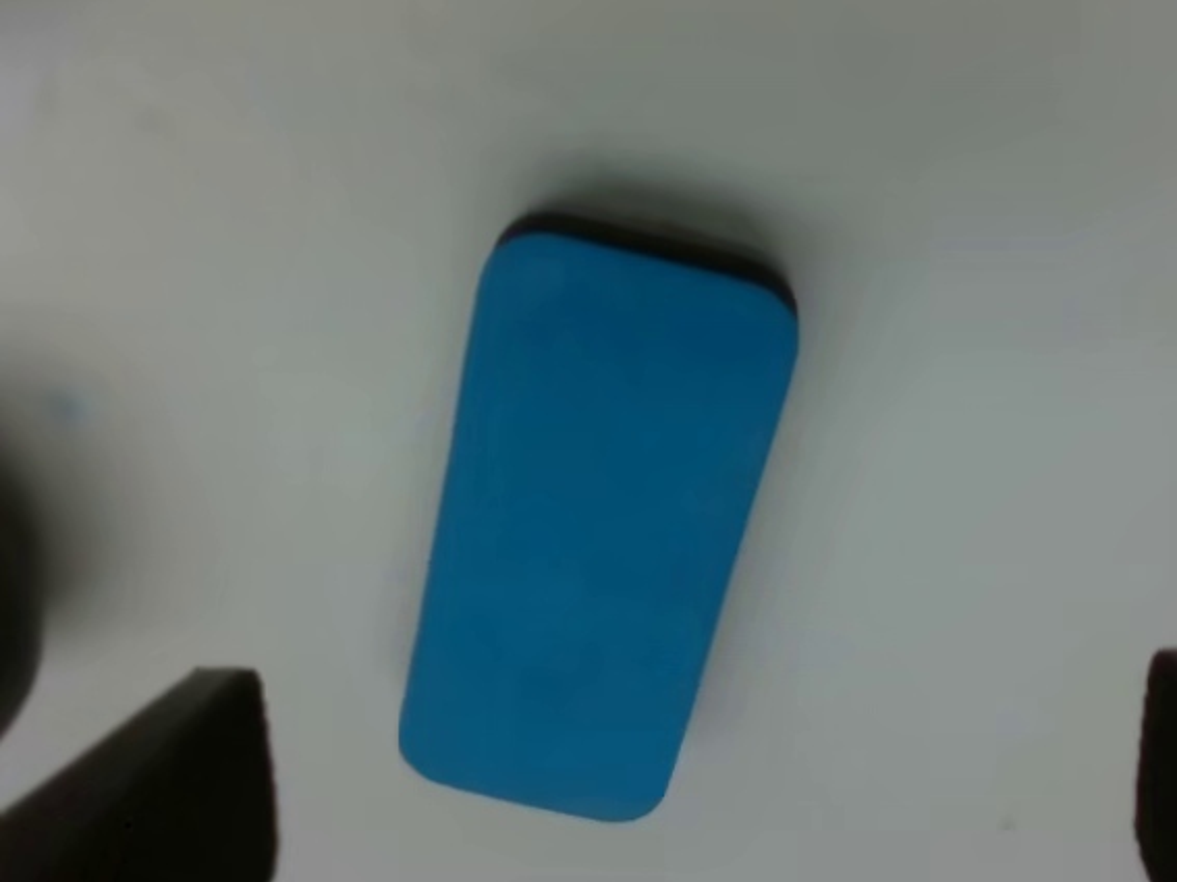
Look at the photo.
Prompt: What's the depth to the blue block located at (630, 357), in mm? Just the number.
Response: 211

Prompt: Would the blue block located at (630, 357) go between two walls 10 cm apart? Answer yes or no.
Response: Yes.

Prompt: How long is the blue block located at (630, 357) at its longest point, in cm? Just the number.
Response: 11.2

